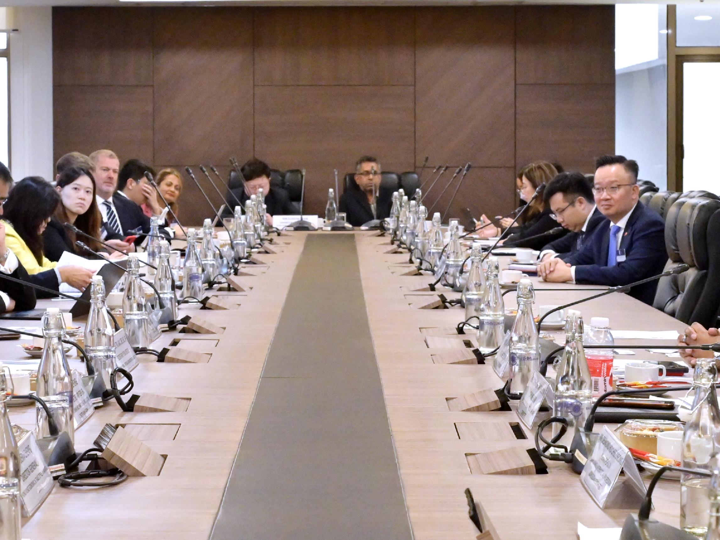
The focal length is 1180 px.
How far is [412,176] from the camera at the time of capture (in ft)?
31.6

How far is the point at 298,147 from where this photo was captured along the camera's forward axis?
33.2 ft

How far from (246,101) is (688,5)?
373 centimetres

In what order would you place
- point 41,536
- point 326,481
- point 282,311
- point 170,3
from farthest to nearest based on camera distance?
point 170,3
point 282,311
point 326,481
point 41,536

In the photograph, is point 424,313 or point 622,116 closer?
point 424,313

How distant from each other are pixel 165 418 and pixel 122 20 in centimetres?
834

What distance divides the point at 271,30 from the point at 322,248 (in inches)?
178

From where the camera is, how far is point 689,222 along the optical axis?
431 cm

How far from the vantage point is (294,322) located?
339 cm

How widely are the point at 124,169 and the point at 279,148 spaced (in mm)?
2742

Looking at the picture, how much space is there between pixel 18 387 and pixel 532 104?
8312mm

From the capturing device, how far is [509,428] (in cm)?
210

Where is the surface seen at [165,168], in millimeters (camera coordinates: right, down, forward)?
(-1659, -872, 9995)

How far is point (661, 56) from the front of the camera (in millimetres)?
9845

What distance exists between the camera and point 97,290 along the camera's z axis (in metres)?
2.50

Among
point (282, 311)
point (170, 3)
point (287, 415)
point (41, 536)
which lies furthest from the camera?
point (170, 3)

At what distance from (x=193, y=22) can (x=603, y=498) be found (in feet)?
29.4

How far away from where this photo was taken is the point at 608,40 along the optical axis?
10071mm

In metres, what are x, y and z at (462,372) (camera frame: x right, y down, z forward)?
(0.23, 0.23, 2.65)

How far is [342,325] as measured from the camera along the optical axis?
334 cm

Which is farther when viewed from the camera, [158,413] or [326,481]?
[158,413]

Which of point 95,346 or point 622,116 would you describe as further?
point 622,116

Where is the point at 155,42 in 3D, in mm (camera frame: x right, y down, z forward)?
(-1751, -1950, 10023)
